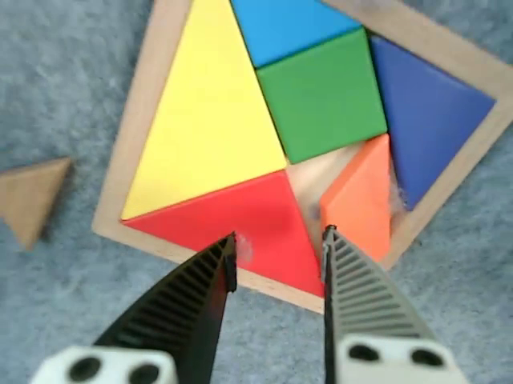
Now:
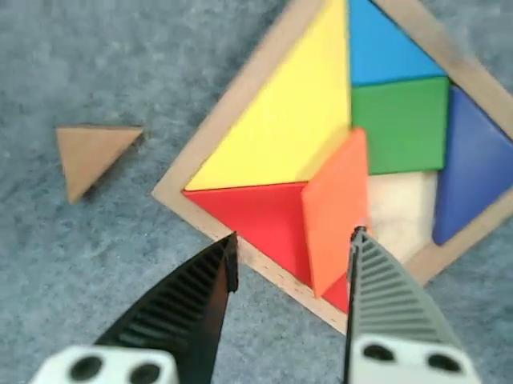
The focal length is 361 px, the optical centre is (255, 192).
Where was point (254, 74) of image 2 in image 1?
[159, 74]
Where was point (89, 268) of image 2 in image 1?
[69, 304]
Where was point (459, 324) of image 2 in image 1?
[463, 278]
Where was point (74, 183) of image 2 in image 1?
[21, 229]
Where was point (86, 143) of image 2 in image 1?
[15, 189]
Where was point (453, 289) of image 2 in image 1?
[446, 244]
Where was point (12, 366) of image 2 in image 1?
out of view
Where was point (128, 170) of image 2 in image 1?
[71, 202]
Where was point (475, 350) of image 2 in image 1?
[486, 299]
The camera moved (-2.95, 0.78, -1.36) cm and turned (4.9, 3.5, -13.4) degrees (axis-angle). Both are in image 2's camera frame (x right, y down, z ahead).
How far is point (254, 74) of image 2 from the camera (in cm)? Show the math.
Same point in image 1: (159, 74)
Lens distortion: small
Corrected for the turn = (159, 74) rotated by (-4.9, -3.5, 13.4) degrees = (164, 84)
Disparity in x = 164 - 254 = -90 px
Pixels from centre = 164 - 255 = -91 px
Depth = (focal length × move right - pixels from centre × move ahead) / disparity = (361 × (-2.95) - (-91) × (-1.36)) / (-90) = (-1064.95 - 123.76) / (-90) = -1188.71 / (-90) = 13.2 cm
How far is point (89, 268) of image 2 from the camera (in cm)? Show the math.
Same point in image 1: (69, 304)
Lens distortion: small
Corrected for the turn = (69, 304) rotated by (-4.9, -3.5, 13.4) degrees = (9, 291)
Disparity in x = 9 - 89 = -80 px
Pixels from centre = 9 - 255 = -246 px
Depth = (focal length × move right - pixels from centre × move ahead) / disparity = (361 × (-2.95) - (-246) × (-1.36)) / (-80) = (-1064.95 - 334.56) / (-80) = -1399.51 / (-80) = 17.5 cm
